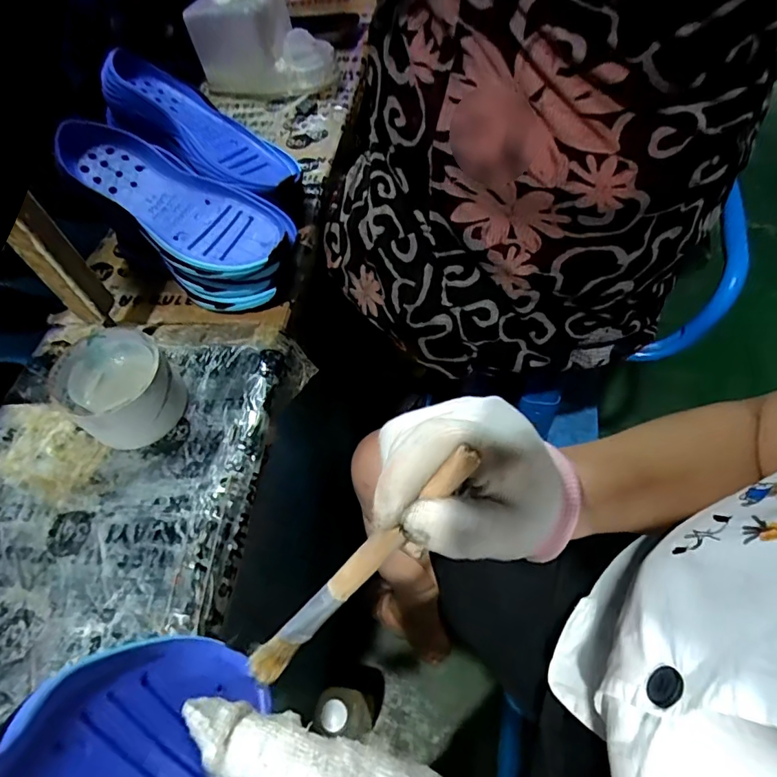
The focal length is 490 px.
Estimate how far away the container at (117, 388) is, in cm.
38.2
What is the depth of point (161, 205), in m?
0.39
